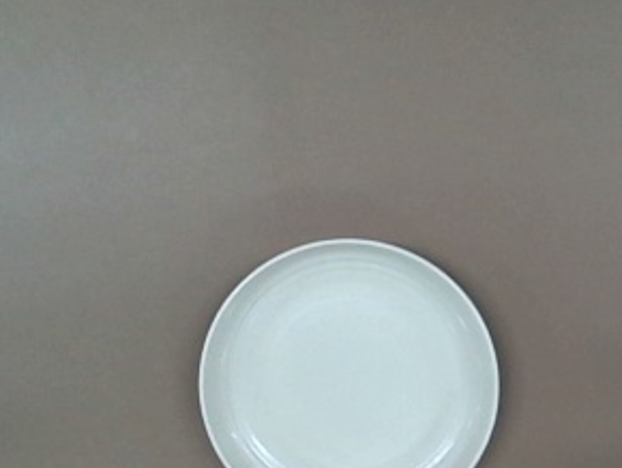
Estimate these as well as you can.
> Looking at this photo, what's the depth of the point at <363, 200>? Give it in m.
0.560 m
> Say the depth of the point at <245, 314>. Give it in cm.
56.0 cm
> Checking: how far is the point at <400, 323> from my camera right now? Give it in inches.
21.9 in
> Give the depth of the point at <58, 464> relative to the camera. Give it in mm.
595 mm
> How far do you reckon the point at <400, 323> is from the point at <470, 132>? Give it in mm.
134 mm
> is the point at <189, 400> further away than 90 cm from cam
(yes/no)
no
